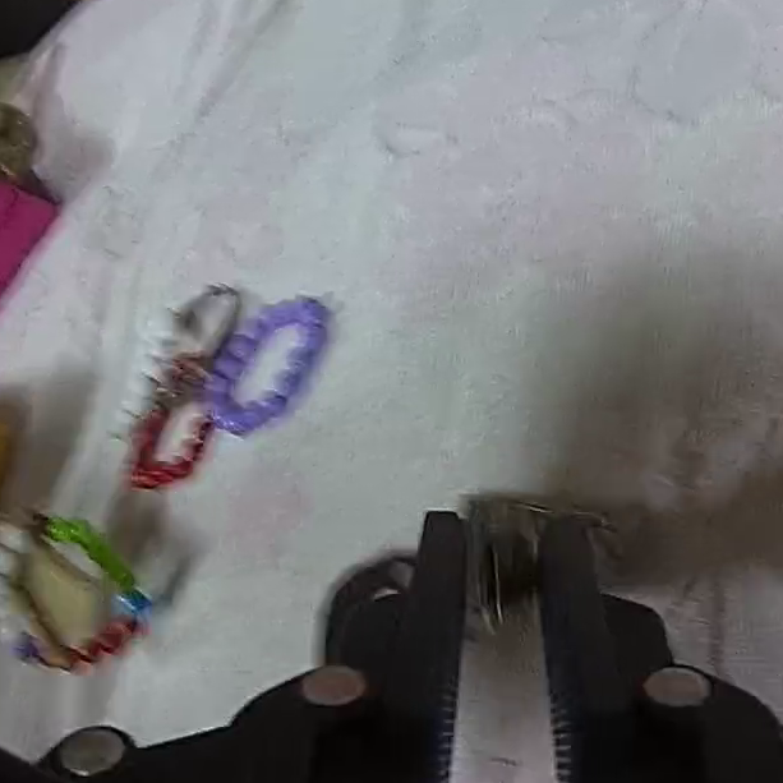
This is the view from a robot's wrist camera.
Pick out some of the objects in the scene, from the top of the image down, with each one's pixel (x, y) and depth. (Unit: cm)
- purple beaded bracelet: [305, 314]; 28.3 cm
- red beaded bracelet: [148, 471]; 29.8 cm

